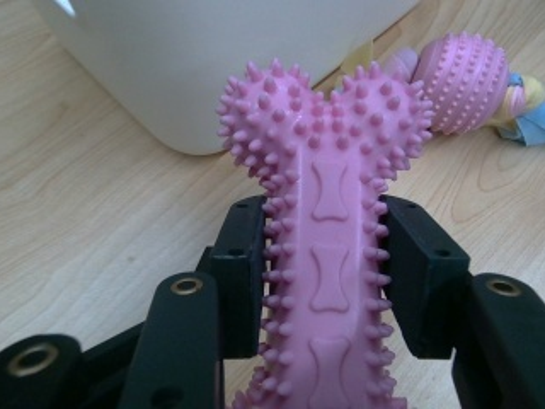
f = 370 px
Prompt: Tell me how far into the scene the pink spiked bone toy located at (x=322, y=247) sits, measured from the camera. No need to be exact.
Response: 0.08 metres

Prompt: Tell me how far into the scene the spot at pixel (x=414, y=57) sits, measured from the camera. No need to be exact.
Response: 0.21 metres

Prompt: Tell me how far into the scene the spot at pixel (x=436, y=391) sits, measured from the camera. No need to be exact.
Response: 0.18 metres

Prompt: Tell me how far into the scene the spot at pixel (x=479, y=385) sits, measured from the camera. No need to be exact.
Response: 0.06 metres

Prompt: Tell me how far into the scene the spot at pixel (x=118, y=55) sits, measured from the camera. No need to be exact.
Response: 0.15 metres

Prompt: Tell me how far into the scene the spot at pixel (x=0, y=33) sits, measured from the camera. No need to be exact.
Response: 0.26 metres

